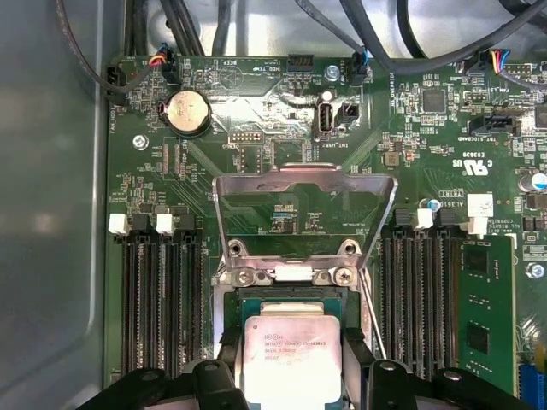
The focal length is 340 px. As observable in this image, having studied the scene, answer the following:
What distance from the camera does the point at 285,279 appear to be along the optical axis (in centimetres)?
16.0

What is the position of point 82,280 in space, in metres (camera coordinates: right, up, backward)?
(-0.083, -0.032, -0.148)

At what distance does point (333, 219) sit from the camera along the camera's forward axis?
0.17m

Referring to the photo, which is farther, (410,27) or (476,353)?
(410,27)

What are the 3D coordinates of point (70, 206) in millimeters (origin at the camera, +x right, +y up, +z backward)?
(-83, 1, -139)

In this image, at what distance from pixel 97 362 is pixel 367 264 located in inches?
5.36

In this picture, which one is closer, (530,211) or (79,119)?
(79,119)

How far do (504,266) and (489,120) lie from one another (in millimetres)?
71

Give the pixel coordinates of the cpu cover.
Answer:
[305, 173]

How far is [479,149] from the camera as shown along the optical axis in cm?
17.0

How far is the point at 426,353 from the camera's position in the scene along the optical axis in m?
0.16

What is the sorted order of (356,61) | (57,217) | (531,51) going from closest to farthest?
1. (57,217)
2. (356,61)
3. (531,51)

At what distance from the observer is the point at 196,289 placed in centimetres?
16.0

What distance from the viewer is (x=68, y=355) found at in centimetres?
13.6

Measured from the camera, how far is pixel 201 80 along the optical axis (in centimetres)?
16.8

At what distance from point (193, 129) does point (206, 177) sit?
0.02 meters

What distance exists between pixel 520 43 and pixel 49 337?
266 millimetres

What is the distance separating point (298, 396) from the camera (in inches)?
5.83
